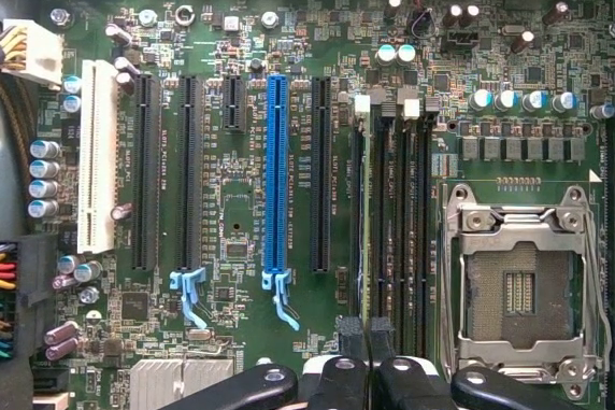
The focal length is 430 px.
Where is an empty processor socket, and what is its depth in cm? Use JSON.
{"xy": [521, 287], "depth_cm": 20.1}
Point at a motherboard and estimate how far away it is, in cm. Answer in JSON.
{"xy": [238, 222], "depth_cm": 20.1}
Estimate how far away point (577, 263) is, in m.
0.202
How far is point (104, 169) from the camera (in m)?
0.192
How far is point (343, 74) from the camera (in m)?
0.204
